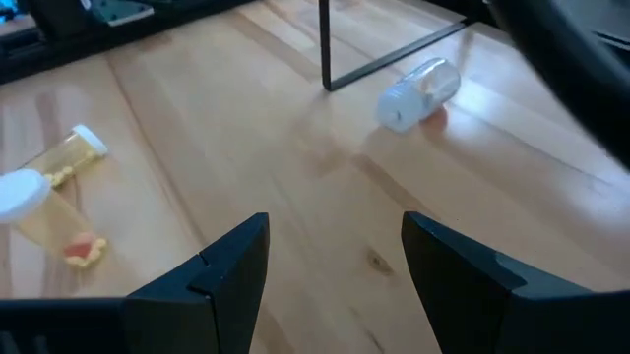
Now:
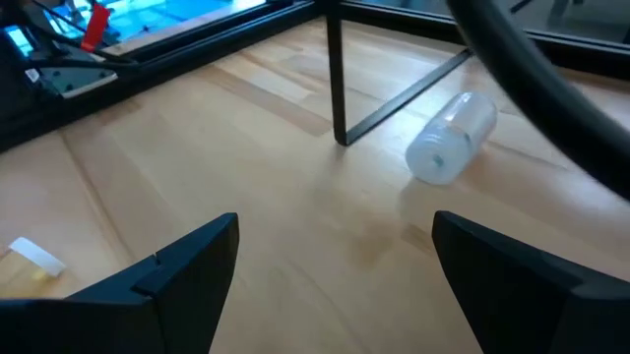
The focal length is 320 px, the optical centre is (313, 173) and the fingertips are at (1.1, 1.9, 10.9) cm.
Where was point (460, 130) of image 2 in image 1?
[422, 90]
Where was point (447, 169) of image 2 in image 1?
[404, 122]
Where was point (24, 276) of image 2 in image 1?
[80, 152]
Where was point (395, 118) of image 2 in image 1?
[378, 73]
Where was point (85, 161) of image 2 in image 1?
[123, 80]
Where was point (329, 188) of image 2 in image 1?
[309, 124]
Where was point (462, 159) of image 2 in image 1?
[418, 115]
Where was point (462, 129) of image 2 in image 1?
[424, 89]
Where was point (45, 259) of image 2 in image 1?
[95, 141]
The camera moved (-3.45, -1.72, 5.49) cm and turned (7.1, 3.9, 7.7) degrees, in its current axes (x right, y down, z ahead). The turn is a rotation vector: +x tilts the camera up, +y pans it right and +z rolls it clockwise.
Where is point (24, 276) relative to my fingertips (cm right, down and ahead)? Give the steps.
Match in image 1: (80, 152)
Lens distortion: small
Corrected for the turn = (80, 152) rotated by (-7.1, -3.9, -7.7) degrees = (45, 226)
Shift in y = 226 - 276 = -50 px
Pixels from centre = 226 - 173 = 53 px
Depth = (focal length · move down - pixels from centre · move ahead) / shift = (320 · (-1.72) - 53 · 5.49) / (-50) = (-550.4 - 290.97) / (-50) = -841.37 / (-50) = 16.8 cm
Right of the camera ≈ -15.4 cm
Down from the camera ≈ 5.5 cm
Offset = (right, down, depth) - fingertips = (-15.4, 5.5, 16.8) - (1.1, 1.9, 10.9) = (-16.5, 3.6, 5.9) cm
If I closed now, would that point be between the fingertips? no
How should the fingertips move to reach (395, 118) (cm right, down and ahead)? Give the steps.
Match in image 1: (378, 73)
Lens distortion: small
Corrected for the turn = (378, 73) rotated by (-7.1, -3.9, -7.7) degrees = (343, 110)
Shift in x = 343 - 395 = -52 px
Pixels from centre = 343 - 313 = 30 px
Depth = (focal length · move right - pixels from centre · move ahead) / shift = (320 · (-3.45) - 30 · 5.49) / (-52) = (-1104 - 164.7) / (-52) = -1268.7 / (-52) = 24.4 cm
Right of the camera = (x - centre x) · depth / focal length = (395 - 313) · 24.4 / 320 = 6.3 cm
Down from the camera = (y - centre y) · depth / focal length = (118 - 173) · 24.4 / 320 = -4.2 cm
Offset = (right, down, depth) - fingertips = (6.3, -4.2, 24.4) - (1.1, 1.9, 10.9) = (5.2, -6.1, 13.5) cm
If I closed now, would that point be between the fingertips? no
